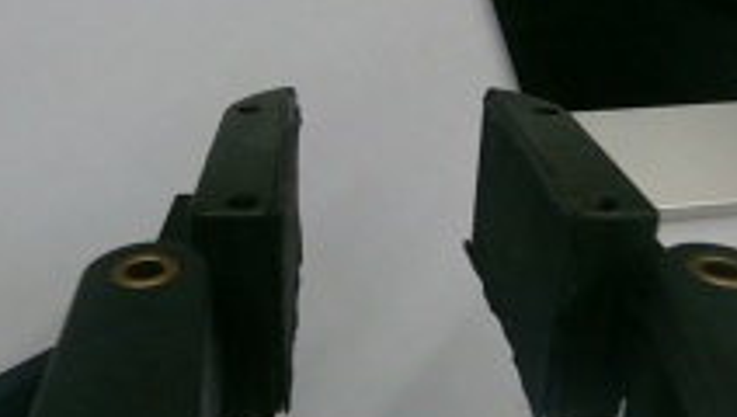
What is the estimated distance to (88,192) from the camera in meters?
0.168

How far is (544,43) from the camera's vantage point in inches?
7.96

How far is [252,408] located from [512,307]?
36mm

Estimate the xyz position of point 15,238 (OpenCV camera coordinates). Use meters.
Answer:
(-0.076, 0.006, 0.160)

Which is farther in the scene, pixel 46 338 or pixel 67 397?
pixel 46 338

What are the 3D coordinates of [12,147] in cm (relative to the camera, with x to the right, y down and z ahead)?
(-8.2, -1.4, 17.0)

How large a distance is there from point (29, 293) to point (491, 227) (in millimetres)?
101

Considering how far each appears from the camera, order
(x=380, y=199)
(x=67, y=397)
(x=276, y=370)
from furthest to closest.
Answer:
(x=380, y=199) → (x=276, y=370) → (x=67, y=397)

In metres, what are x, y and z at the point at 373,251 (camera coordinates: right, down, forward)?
(0.001, 0.010, 0.170)

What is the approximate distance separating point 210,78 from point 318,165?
1.43 inches

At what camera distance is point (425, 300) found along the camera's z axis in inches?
6.55

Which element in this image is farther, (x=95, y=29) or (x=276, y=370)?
(x=95, y=29)

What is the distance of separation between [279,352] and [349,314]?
78 mm

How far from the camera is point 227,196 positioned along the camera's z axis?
0.082 meters

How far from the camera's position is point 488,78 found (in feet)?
0.652

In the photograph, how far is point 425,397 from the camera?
0.513ft

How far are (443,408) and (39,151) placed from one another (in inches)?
4.21

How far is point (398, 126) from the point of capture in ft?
0.616

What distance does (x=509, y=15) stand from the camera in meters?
0.205

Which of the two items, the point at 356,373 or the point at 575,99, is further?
the point at 575,99

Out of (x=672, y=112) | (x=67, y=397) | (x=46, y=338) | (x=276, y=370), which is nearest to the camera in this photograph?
(x=67, y=397)

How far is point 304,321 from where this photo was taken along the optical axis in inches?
6.31

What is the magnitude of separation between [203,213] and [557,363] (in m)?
0.042
